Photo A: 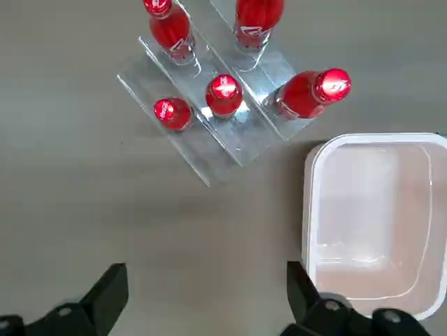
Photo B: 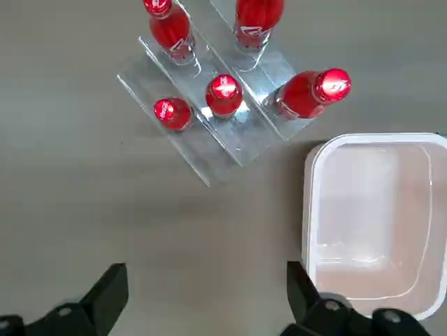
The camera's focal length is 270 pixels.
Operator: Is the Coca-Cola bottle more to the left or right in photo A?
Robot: right
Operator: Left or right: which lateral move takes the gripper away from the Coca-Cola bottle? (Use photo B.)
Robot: left
